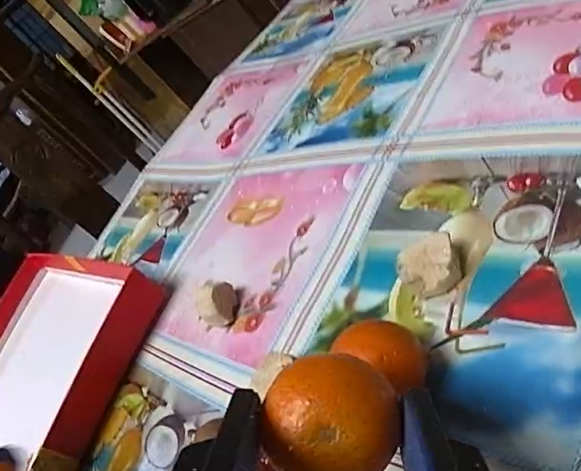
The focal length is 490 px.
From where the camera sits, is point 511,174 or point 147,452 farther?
point 147,452

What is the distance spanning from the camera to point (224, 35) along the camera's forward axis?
1554 millimetres

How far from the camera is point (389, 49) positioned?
0.349 meters

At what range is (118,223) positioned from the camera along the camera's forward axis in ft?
1.446

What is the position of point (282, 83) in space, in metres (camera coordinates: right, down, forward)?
(-0.008, -0.139, 0.433)

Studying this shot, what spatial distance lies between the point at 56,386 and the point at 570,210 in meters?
0.345

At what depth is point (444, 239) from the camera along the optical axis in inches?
7.16

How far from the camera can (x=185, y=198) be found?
1.312ft

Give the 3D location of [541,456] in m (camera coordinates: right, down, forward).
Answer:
(0.073, 0.064, 0.119)

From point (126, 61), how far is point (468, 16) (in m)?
1.984

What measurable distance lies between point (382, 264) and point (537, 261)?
70 mm

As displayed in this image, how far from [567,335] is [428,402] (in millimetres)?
65

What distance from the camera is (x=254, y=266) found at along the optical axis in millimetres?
275

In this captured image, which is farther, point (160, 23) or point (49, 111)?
point (49, 111)

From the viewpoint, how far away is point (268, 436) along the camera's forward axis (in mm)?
107

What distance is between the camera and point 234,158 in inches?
15.30

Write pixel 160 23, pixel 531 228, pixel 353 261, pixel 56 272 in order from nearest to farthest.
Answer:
pixel 531 228
pixel 353 261
pixel 56 272
pixel 160 23

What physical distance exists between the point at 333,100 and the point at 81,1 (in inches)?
78.71

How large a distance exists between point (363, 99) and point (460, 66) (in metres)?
0.071

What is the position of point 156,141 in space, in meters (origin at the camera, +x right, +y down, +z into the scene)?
(-0.616, -0.439, 2.185)

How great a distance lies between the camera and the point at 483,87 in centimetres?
24.9

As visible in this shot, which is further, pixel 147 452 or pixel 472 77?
pixel 472 77

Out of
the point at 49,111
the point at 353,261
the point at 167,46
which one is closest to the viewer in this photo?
the point at 353,261
